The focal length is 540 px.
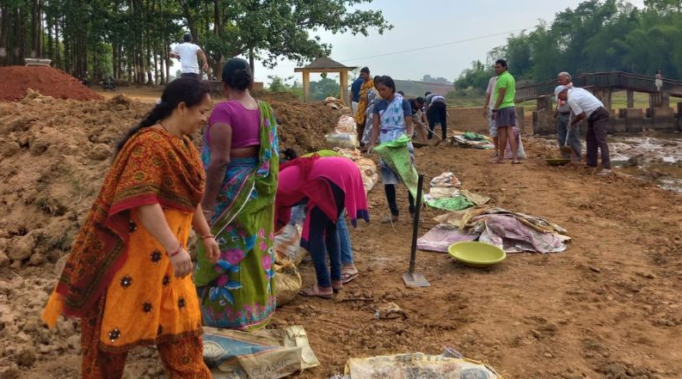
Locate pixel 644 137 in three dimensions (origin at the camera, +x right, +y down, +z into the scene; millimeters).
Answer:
(11111, -1910, 19983)

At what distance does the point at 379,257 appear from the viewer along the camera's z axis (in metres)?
4.86

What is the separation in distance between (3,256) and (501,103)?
23.8 ft

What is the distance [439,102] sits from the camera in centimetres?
1259

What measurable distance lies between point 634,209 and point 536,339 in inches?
163

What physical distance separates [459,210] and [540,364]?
363cm

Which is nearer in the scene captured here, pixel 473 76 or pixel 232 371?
pixel 232 371

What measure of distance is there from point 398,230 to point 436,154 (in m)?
5.69

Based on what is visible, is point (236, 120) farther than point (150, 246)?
Yes

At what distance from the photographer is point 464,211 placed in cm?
573

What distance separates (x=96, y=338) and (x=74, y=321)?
1190 millimetres

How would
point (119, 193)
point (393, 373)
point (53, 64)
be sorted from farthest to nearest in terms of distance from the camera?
point (53, 64)
point (393, 373)
point (119, 193)

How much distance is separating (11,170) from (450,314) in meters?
5.04

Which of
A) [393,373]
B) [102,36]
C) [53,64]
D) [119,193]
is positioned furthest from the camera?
[53,64]

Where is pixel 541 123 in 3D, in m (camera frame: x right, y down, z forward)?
(7.40, -2.44, 20.08)

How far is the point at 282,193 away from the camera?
141 inches

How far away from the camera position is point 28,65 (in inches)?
464

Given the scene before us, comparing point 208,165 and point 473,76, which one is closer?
point 208,165

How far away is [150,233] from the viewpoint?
6.69 feet

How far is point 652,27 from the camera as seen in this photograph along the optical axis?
134 feet

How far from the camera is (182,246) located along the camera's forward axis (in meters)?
2.19

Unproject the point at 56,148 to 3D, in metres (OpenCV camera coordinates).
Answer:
(-3.21, -0.46, 5.98)

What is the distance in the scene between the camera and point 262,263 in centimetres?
308
